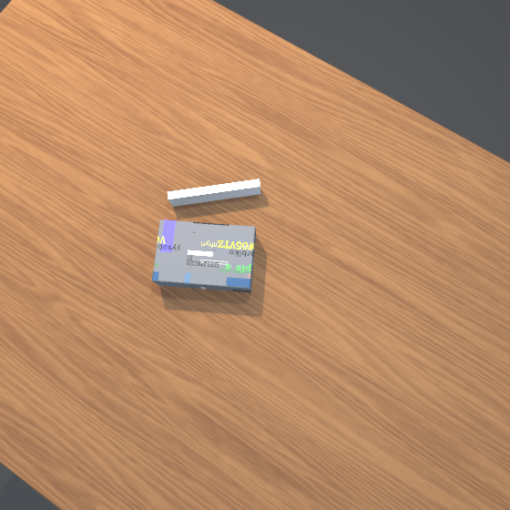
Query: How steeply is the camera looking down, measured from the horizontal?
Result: 78°.
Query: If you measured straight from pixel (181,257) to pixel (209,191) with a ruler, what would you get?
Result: 7.5 cm.
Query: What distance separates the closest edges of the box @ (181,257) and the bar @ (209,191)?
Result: 2.4 cm.
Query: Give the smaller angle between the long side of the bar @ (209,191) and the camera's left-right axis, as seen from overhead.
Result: 8°.
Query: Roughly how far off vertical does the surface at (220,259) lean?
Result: 90°.
